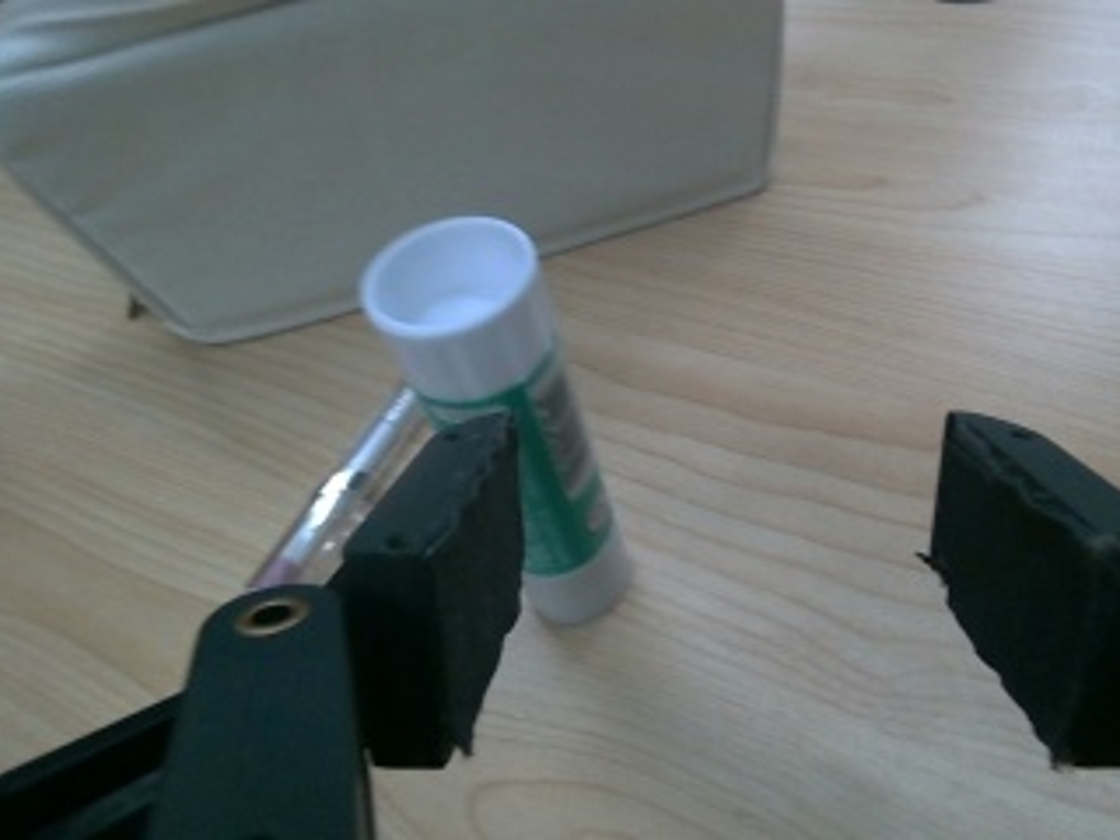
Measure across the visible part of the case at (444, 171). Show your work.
Real size ≈ 21.1 cm
Endpoints: (5, 171), (771, 171)
Size in pixels = 771 − 5 = 766 px
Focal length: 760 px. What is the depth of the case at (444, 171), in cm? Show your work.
Distance = focal length × real size / size in pixels = 760 × 21.1 / 766 = 20.9 cm
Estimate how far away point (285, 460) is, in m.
0.215
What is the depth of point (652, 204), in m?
0.253
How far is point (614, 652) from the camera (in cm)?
17.2
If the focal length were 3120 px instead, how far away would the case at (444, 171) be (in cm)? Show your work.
Distance = focal length × real size / size in pixels = 3120 × 21.1 / 766 = 85.9 cm
